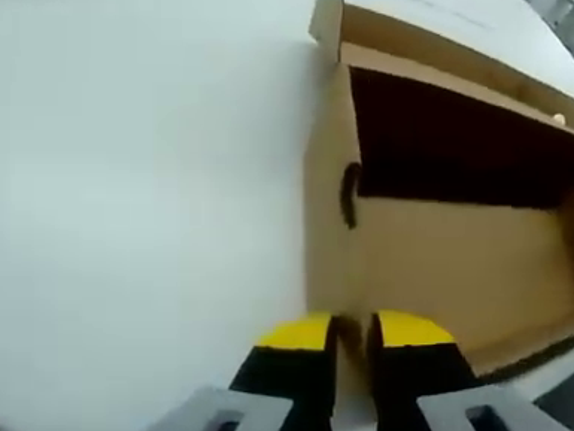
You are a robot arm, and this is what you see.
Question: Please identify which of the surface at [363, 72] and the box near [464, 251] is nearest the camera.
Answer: I'd say the surface at [363, 72].

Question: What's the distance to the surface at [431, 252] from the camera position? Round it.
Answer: About 20cm from the camera.

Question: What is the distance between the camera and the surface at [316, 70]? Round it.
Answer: About 27cm.

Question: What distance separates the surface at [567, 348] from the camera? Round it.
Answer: About 19cm.

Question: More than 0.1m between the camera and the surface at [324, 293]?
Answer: Yes.

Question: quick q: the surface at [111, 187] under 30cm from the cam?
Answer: Yes.

